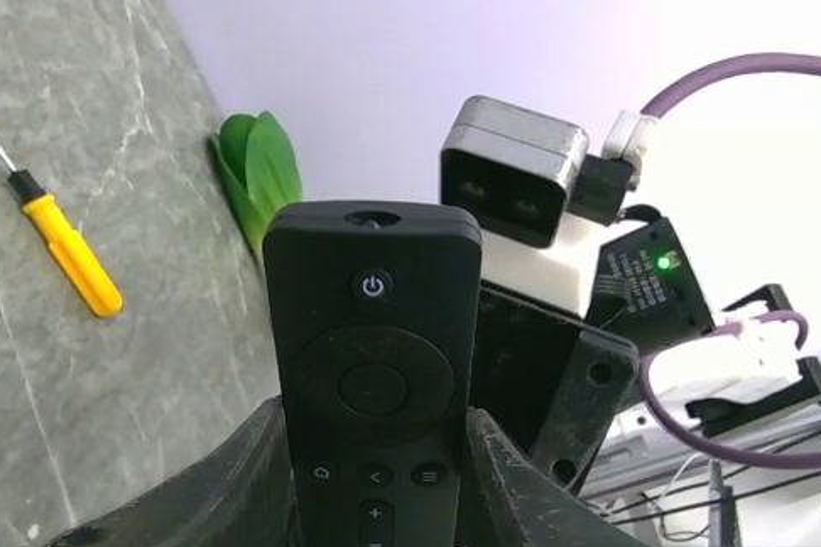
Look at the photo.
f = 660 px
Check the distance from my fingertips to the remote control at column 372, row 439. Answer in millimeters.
8 millimeters
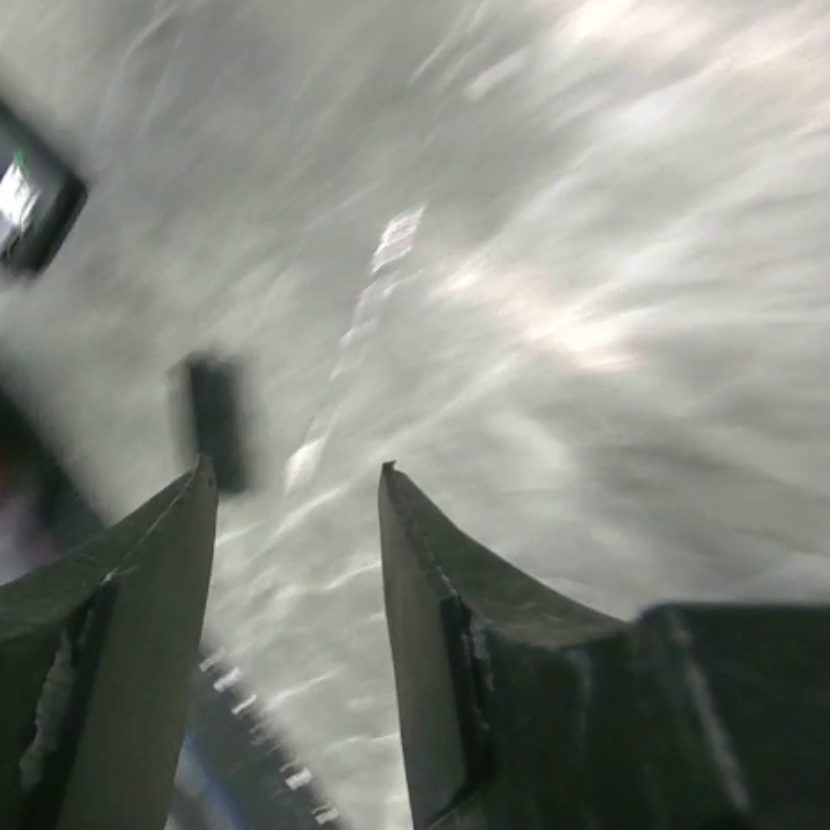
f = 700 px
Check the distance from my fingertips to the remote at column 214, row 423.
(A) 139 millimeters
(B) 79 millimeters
A
